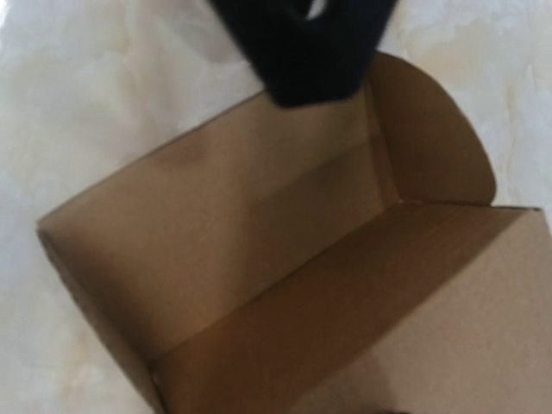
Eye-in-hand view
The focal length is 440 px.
Which is closest to the camera between the point at <363, 22> and the point at <263, 130>?
The point at <363, 22>
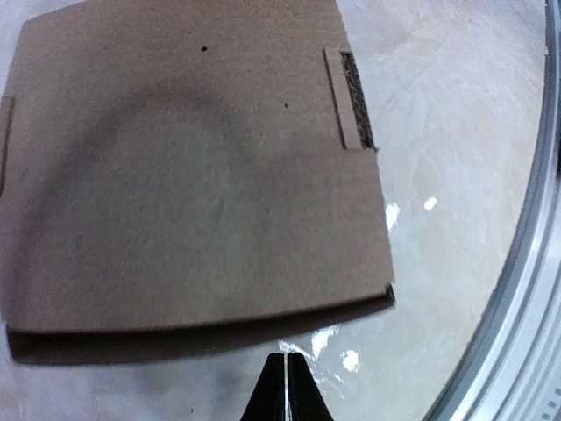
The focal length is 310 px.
Which is closest to the camera between the point at <211, 397> and the point at <300, 291>?
The point at <300, 291>
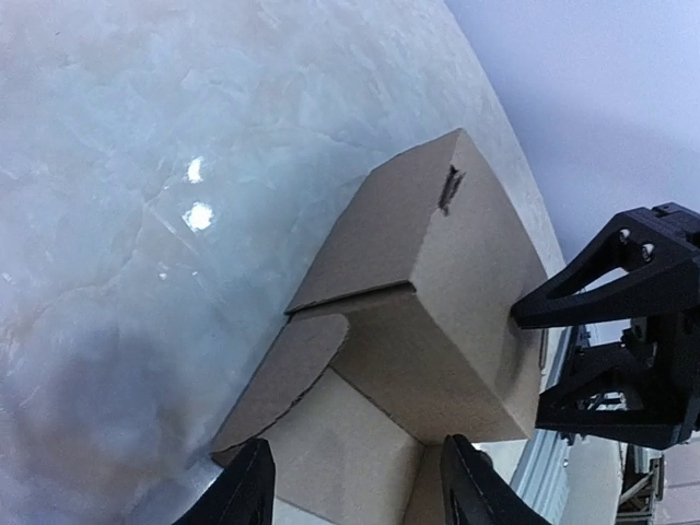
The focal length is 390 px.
Which is closest to the camera between the point at <420, 230> and the point at <532, 48>?
The point at <420, 230>
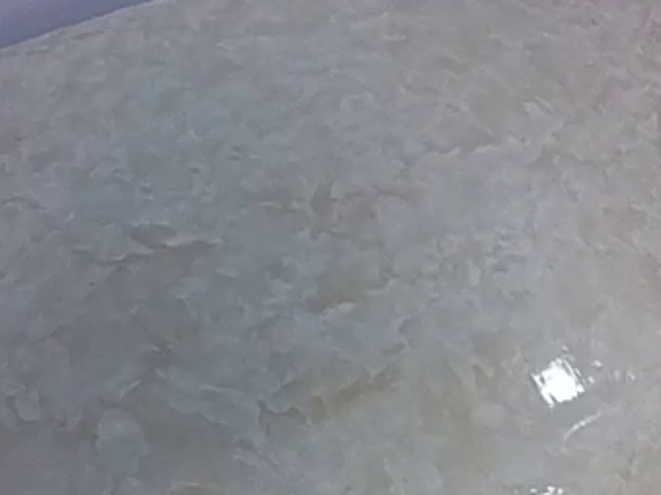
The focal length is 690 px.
Which is closest to the camera between the point at <338, 402> and the point at <648, 244>?
The point at <338, 402>
